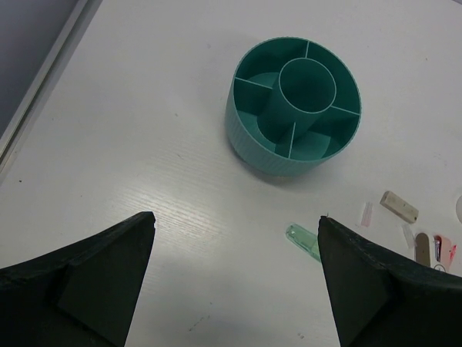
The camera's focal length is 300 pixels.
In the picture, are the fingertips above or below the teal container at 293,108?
below
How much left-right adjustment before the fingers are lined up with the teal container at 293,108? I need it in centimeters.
right 5.1 cm
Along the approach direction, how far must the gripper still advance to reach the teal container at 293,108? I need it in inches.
about 6.6 in
